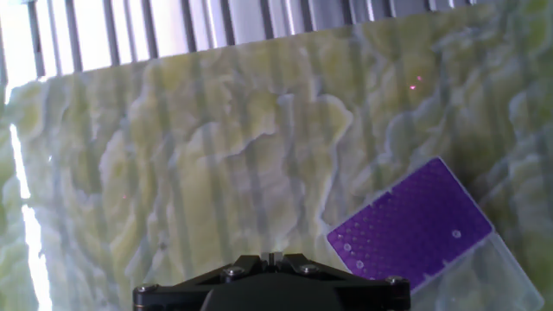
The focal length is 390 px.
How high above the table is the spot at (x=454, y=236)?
about 1.7 inches
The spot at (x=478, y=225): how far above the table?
about 1.7 inches
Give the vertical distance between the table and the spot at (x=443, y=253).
about 1.7 inches
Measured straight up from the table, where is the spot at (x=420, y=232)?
about 1.7 inches
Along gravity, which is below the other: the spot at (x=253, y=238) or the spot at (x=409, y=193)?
the spot at (x=253, y=238)
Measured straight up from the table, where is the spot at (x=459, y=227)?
about 1.7 inches
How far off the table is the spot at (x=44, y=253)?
about 0.0 inches
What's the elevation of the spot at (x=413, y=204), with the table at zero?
about 1.7 inches
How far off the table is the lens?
about 15.2 inches
